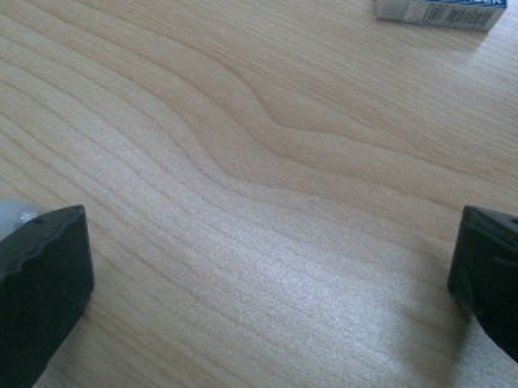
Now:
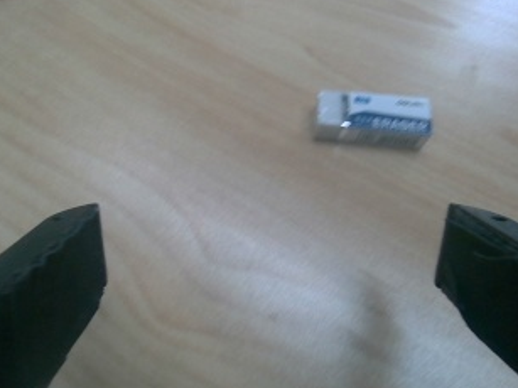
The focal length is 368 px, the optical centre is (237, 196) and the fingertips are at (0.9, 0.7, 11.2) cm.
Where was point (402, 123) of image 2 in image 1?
out of view
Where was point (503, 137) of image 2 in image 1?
out of view
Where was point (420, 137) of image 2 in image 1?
[493, 13]
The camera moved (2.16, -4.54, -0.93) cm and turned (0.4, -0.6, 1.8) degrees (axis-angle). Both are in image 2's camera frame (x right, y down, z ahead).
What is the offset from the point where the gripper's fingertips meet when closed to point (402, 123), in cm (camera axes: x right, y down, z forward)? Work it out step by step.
Match in image 1: out of view, so can't triangulate
Depth ≈ 14.0 cm
Right of the camera = (x − centre x) × depth ÷ focal length = (402 − 237) × 14.0 ÷ 368 = 6.3 cm
Down from the camera = (y − centre y) × depth ÷ focal length = (123 − 196) × 14.0 ÷ 368 = -2.8 cm
Offset = (right, down, depth) − fingertips = (6.3, -2.8, 14.0) − (0.9, 0.7, 11.2) = (5.4, -3.5, 2.8) cm
Is that point where the fingertips would close? no
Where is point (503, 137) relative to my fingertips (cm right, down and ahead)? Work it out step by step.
Match in image 1: out of view, so can't triangulate
Depth ≈ 14.8 cm
Right of the camera = (x − centre x) × depth ÷ focal length = (503 − 237) × 14.8 ÷ 368 = 10.7 cm
Down from the camera = (y − centre y) × depth ÷ focal length = (137 − 196) × 14.8 ÷ 368 = -2.4 cm
Offset = (right, down, depth) − fingertips = (10.7, -2.4, 14.8) − (0.9, 0.7, 11.2) = (9.8, -3.1, 3.6) cm
Is that point where the fingertips would close? no
